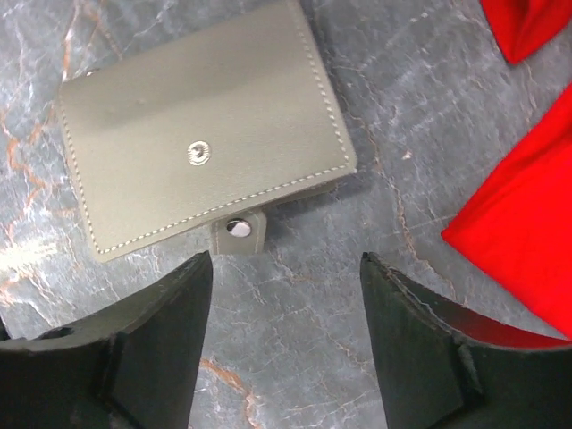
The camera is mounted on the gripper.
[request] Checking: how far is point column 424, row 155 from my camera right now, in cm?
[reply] It's roughly 17.0cm from the lens.
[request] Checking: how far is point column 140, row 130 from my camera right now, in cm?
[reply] It's roughly 14.6cm from the lens.
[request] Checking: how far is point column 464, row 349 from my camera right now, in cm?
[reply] It's roughly 6.2cm from the lens.
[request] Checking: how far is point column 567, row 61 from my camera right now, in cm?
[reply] It's roughly 15.8cm from the lens.
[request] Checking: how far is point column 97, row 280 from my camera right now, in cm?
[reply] It's roughly 19.3cm from the lens.
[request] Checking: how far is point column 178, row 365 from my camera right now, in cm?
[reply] It's roughly 10.4cm from the lens.
